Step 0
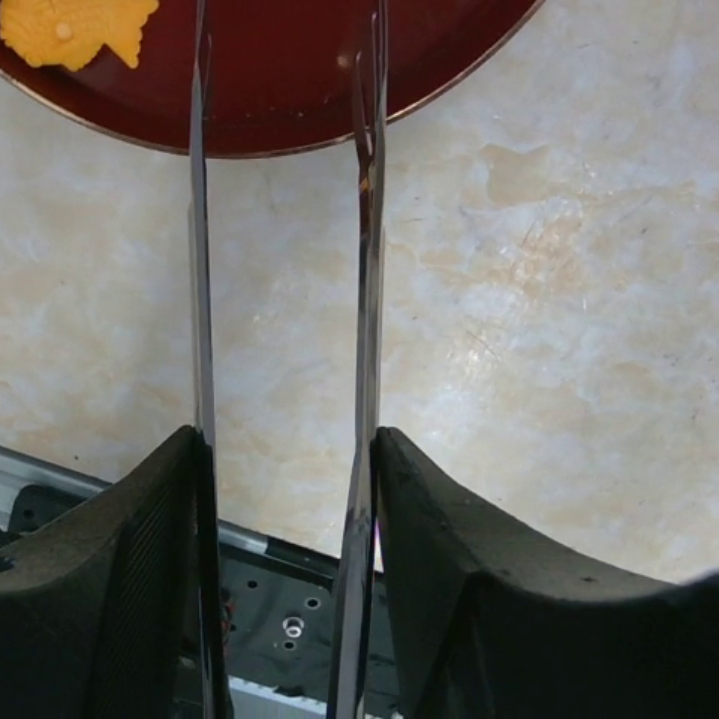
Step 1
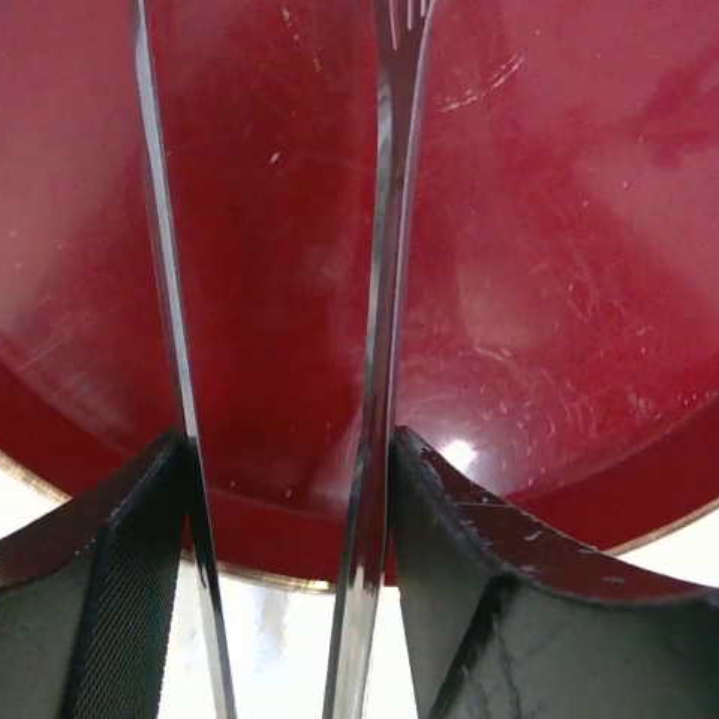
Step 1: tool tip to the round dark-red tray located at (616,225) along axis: 55 mm
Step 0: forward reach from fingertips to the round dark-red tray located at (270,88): 188 mm
